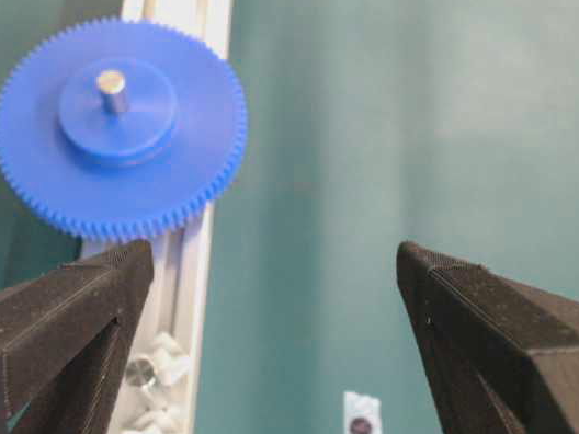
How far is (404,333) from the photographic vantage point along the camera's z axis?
0.35 meters

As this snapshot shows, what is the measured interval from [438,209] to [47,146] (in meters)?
0.21

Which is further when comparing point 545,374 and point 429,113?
point 429,113

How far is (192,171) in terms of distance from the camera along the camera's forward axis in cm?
32.9

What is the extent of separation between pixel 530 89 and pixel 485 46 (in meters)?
0.04

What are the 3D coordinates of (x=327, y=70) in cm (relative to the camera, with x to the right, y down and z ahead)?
(2.4, -9.1, 43.8)

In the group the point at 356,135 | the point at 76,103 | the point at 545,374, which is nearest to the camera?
the point at 545,374

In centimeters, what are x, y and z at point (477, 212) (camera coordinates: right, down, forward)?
(10.7, -0.3, 39.5)

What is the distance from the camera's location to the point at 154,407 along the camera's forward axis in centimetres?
31.3

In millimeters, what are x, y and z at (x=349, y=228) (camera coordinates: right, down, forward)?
(33, 6, 386)

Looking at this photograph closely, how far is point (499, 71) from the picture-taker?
17.45 inches

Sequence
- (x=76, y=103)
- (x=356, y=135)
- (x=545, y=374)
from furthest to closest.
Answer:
(x=356, y=135)
(x=76, y=103)
(x=545, y=374)

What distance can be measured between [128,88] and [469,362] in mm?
254

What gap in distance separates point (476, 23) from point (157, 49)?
0.714 ft

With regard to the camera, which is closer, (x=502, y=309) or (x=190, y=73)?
(x=502, y=309)

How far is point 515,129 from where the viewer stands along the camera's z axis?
0.43m

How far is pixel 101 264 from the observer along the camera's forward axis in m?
0.14

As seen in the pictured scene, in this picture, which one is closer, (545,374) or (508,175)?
(545,374)

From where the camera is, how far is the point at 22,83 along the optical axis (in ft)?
1.11

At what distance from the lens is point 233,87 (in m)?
0.35

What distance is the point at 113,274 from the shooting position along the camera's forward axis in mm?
136

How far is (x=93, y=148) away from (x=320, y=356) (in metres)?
0.15
